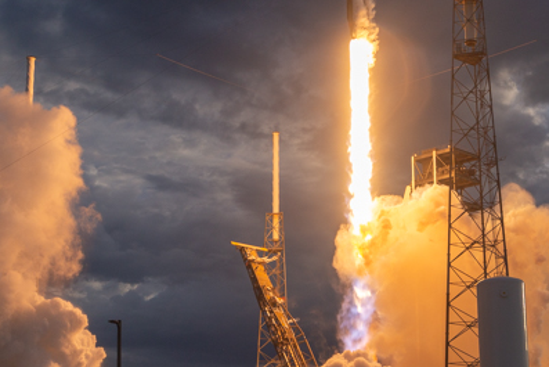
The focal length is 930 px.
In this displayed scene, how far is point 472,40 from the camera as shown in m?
64.5

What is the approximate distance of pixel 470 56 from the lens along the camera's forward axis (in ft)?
211

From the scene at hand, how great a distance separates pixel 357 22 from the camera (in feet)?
226

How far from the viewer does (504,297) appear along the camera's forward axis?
57.7 meters

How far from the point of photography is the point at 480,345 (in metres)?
58.3

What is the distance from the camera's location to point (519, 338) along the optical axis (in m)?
56.9

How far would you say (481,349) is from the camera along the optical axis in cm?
5799
